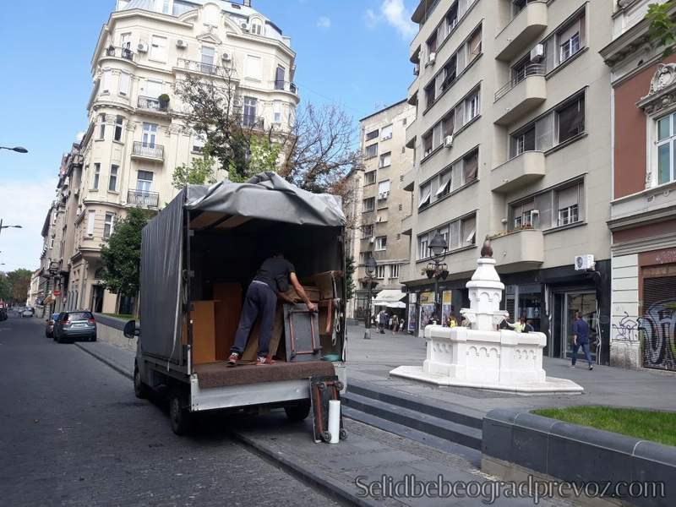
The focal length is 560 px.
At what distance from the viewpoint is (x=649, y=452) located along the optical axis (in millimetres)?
3848

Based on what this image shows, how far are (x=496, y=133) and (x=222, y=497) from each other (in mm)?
23092

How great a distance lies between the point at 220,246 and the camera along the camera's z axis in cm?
907

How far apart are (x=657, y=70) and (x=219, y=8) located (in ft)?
127

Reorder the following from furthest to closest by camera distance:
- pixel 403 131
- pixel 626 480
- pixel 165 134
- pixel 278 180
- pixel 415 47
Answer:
pixel 403 131 → pixel 165 134 → pixel 415 47 → pixel 278 180 → pixel 626 480

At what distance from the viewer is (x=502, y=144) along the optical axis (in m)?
25.2

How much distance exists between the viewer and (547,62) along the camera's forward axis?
22.2 meters

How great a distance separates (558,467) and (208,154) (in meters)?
25.9

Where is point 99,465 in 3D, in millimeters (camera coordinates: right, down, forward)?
(-2506, 2223, 5863)

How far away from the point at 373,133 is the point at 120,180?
26384 mm

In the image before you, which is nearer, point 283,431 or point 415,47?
point 283,431

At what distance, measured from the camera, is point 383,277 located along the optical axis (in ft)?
180

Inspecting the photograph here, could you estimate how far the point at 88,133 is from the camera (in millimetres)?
50469

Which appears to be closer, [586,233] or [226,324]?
[226,324]

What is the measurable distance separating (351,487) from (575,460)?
1.91 metres

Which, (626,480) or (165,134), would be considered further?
(165,134)

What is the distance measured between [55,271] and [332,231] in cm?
6245

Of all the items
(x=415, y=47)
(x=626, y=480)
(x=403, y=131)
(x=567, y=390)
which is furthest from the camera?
(x=403, y=131)

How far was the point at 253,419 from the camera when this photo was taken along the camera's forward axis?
8219 mm

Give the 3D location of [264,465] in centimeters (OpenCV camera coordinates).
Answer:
(-79, 227, 599)

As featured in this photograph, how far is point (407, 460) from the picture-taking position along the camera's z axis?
606 cm

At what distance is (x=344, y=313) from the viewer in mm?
7684

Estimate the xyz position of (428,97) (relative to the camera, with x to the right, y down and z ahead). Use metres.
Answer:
(5.70, -9.79, 35.06)
